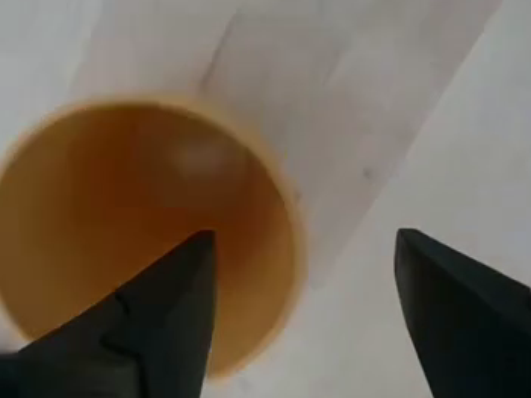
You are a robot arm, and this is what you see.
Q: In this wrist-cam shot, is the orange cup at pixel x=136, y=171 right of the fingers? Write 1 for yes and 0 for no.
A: 0
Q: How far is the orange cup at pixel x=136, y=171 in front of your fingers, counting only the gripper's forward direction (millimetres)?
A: approximately 101 mm
